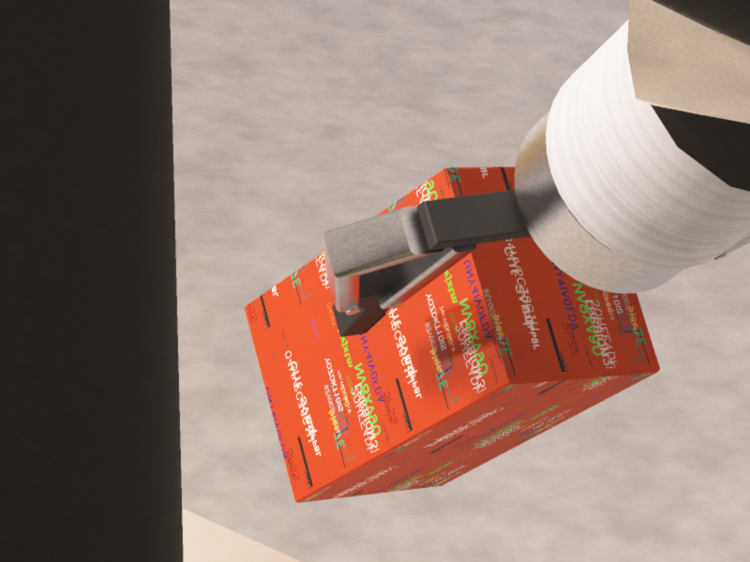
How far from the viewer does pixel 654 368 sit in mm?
804

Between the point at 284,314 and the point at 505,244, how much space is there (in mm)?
106

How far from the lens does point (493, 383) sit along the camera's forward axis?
76.8cm

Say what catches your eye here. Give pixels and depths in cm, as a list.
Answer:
- box (440, 362): 78.9 cm

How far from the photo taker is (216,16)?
10.324ft

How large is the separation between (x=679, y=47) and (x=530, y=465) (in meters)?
1.626

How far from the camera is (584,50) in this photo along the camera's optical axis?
3.113 metres

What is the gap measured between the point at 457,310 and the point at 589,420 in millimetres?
1495

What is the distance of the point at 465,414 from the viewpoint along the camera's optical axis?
78.8 centimetres

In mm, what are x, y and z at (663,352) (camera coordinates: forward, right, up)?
(2388, 289, -72)

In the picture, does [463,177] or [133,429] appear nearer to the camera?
[133,429]

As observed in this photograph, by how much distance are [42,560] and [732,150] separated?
0.253 meters

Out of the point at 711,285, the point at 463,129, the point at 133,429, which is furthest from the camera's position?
the point at 463,129

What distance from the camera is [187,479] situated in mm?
2128

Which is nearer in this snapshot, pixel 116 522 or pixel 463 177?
pixel 116 522

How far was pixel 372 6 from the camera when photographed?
3.213 metres

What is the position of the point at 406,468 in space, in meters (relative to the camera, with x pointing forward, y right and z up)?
(0.847, 0.011, -0.067)

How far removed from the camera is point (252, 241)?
2560 mm
